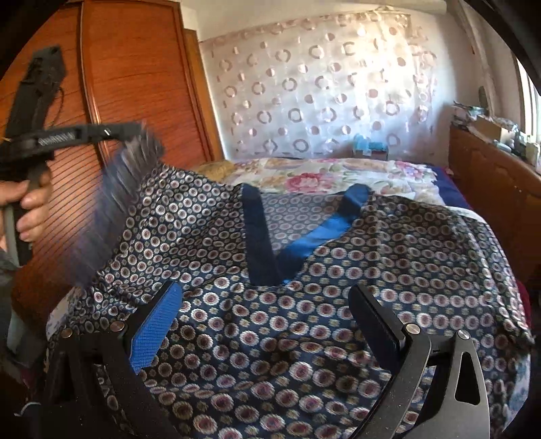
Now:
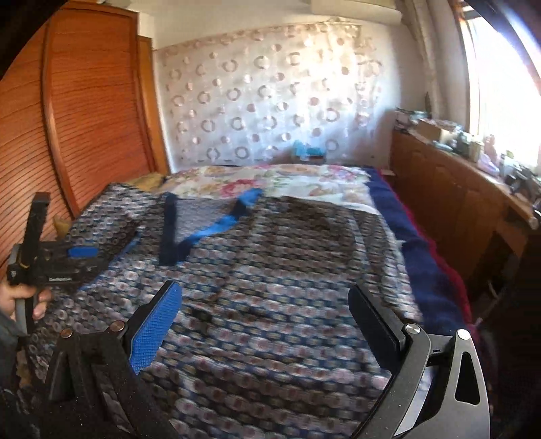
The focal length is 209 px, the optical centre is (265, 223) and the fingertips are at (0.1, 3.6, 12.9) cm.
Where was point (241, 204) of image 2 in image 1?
[351, 202]
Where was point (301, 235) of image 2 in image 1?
[427, 246]
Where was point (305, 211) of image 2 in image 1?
[423, 216]
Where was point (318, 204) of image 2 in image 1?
[435, 208]
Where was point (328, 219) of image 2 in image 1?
[453, 228]
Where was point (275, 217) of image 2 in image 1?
[392, 221]
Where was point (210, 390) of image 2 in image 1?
out of view
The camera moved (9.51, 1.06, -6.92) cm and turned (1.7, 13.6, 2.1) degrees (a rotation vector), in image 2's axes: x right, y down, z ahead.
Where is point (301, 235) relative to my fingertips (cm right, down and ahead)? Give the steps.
In image 1: (427, 246)
Lens distortion: too large to triangulate
Depth ≈ 30.4 cm
Right of the camera ≈ 5.4 cm
Down from the camera ≈ 1.7 cm
From the fingertips = (right, down, depth) - fingertips = (5.4, 1.7, 30.4) - (0.1, 3.6, 12.9) = (5.3, -1.9, 17.5) cm
Between the fingers? no
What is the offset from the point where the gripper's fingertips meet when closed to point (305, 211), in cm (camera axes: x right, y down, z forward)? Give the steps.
In image 1: (423, 216)
Lens distortion: too large to triangulate
Depth ≈ 34.8 cm
Right of the camera ≈ 6.9 cm
Down from the camera ≈ -2.1 cm
From the fingertips = (right, down, depth) - fingertips = (6.9, -2.1, 34.8) - (0.1, 3.6, 12.9) = (6.8, -5.7, 21.9) cm
Between the fingers? no
